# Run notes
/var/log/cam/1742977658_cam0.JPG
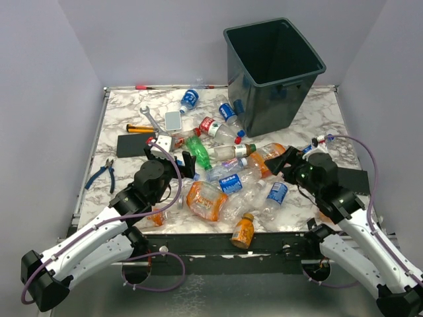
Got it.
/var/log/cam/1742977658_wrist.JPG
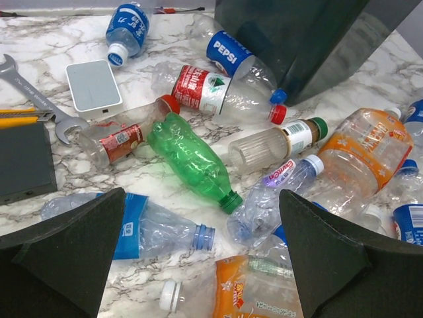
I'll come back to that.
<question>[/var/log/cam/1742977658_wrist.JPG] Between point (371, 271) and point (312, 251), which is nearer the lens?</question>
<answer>point (371, 271)</answer>
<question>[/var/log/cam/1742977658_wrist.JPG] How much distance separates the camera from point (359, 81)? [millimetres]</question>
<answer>around 566 mm</answer>
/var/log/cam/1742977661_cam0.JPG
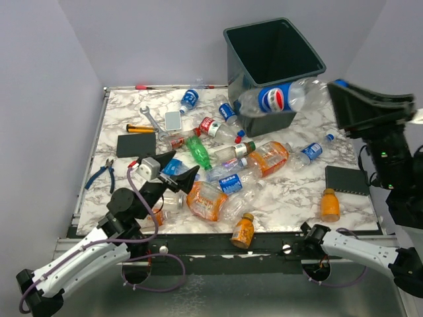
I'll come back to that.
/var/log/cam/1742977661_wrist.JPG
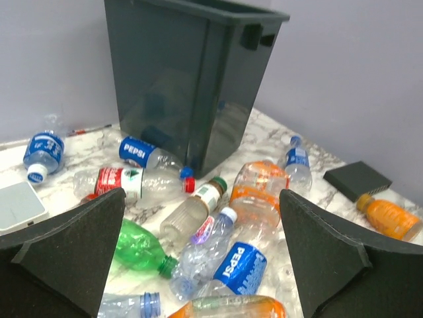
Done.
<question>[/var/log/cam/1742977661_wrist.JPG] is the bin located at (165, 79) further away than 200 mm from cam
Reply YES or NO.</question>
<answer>YES</answer>
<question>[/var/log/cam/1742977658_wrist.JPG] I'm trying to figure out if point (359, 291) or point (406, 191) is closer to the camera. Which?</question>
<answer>point (359, 291)</answer>
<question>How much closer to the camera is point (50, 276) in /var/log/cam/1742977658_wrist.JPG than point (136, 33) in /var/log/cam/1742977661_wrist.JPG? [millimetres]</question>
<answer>393 mm</answer>
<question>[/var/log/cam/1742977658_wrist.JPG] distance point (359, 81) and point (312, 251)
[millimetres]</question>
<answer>around 584 mm</answer>
